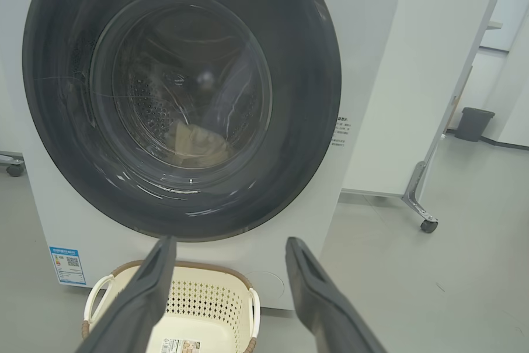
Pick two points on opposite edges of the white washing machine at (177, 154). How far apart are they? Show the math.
Physical span ≈ 56.2 cm
Edges: (24, 154), (350, 154)
Span in pixels = 350 − 24 = 326 px
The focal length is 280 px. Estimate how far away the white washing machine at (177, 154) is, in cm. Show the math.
Distance = focal length × physical span / span in pixels = 280 × 56.2 / 326 = 48.3 cm
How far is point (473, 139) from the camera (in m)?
2.993
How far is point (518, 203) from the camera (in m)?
1.461
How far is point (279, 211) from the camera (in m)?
0.493
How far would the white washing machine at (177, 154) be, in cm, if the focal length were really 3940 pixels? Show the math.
Distance = focal length × physical span / span in pixels = 3940 × 56.2 / 326 = 679.2 cm
